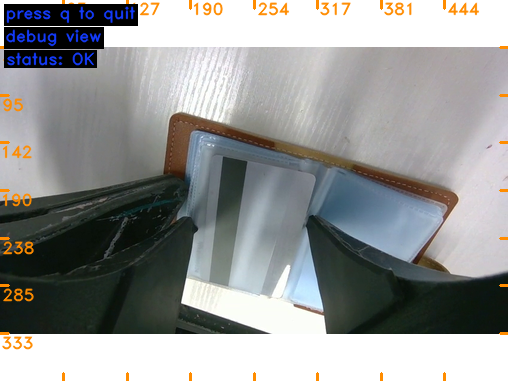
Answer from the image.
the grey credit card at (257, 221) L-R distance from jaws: Right 0.2 in.
